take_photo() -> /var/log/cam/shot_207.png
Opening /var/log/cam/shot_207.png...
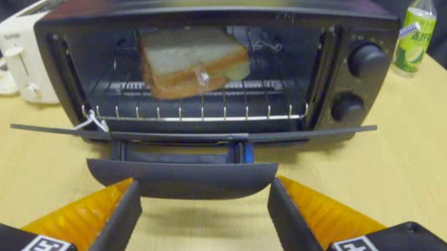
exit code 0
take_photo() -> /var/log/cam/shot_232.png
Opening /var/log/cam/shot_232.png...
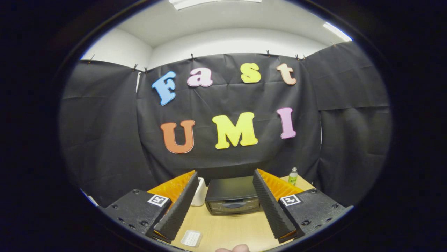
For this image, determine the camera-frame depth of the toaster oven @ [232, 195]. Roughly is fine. 45 cm.
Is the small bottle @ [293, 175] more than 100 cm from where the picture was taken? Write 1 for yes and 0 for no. 0
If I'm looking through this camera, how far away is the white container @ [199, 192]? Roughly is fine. 54 cm.
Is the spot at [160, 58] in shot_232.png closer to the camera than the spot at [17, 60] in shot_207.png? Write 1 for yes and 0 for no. 0
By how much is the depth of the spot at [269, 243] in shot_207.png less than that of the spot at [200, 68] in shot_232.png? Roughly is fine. 73 cm.
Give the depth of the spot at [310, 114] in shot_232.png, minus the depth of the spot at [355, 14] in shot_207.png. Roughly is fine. 72 cm.
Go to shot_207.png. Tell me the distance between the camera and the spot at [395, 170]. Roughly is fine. 27 cm.
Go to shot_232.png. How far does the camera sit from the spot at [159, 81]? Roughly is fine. 91 cm.
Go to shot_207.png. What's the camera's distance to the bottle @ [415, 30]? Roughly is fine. 30 cm.
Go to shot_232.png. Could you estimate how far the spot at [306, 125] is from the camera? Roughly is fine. 91 cm.
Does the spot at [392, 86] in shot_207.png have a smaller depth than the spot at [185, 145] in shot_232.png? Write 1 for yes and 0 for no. 1
